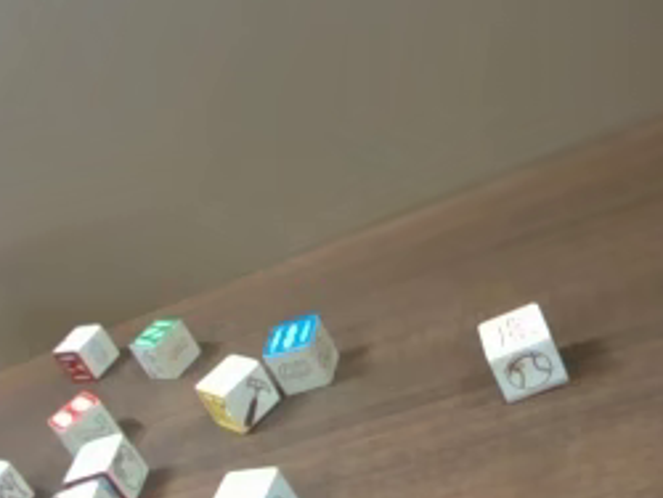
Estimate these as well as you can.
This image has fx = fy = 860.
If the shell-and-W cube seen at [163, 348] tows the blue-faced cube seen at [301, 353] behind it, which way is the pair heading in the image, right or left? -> left
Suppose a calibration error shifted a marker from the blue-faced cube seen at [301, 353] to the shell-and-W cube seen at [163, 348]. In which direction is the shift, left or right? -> left
